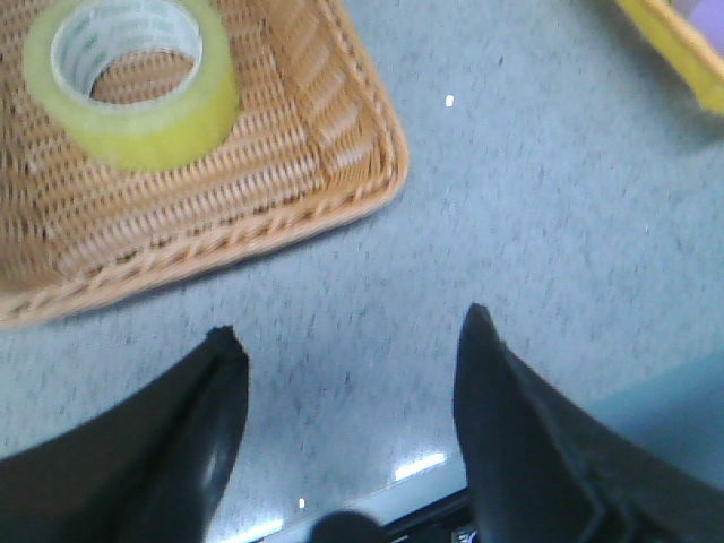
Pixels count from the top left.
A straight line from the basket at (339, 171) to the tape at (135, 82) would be 15.1 centimeters long.
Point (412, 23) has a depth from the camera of 41.9 centimeters.
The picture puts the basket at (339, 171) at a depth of 34.9 centimeters.
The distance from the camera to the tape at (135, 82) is 37.0 centimeters.
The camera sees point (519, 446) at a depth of 9.0 centimeters.
